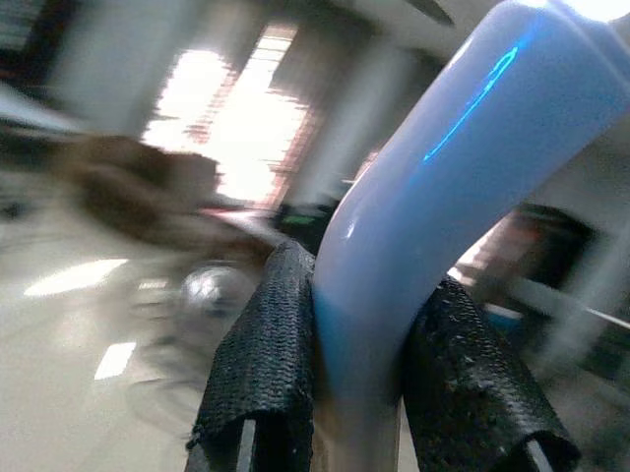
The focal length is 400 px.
depth at the spot at pixel (511, 172) (cm) = 6.5
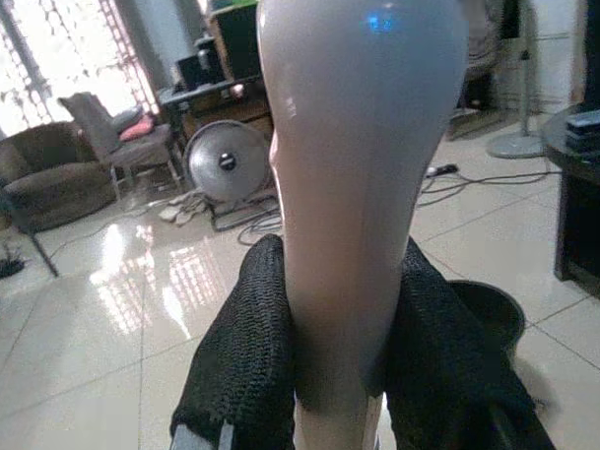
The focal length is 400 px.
depth at the spot at pixel (347, 290) (cm) = 6.1
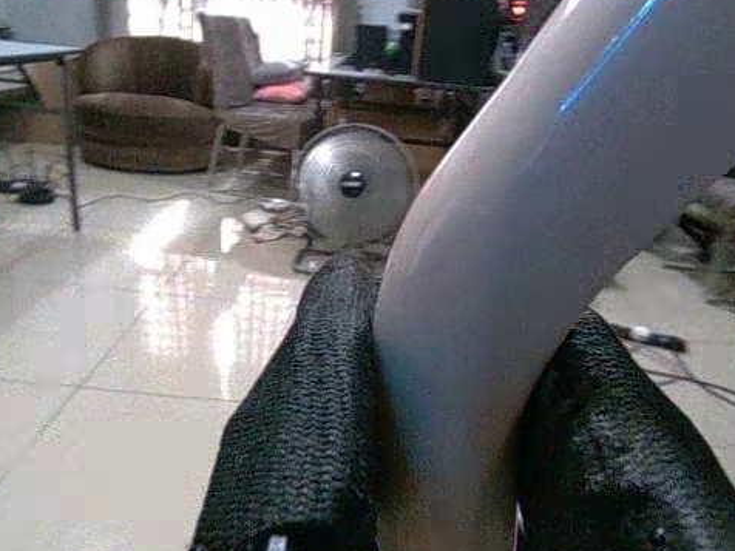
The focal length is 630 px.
depth at the spot at pixel (425, 258) (cm) = 6.8
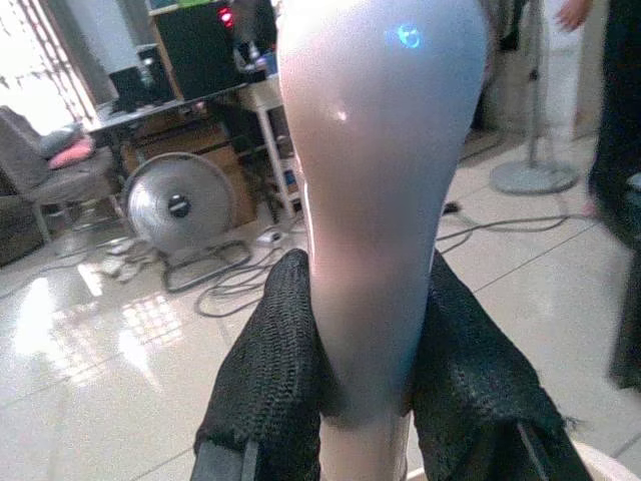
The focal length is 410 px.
depth at the spot at pixel (344, 357) (cm) = 6.8
